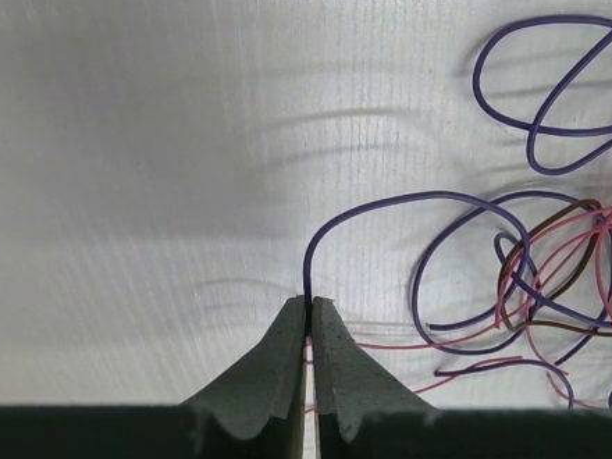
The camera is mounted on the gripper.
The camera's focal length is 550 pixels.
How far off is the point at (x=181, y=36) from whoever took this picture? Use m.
0.13 metres
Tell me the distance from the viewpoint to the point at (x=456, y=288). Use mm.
191 millimetres
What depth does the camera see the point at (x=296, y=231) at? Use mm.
169 millimetres
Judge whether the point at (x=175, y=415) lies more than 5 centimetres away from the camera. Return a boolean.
false
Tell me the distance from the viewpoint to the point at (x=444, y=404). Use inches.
9 inches
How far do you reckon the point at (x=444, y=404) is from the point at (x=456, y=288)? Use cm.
6 centimetres
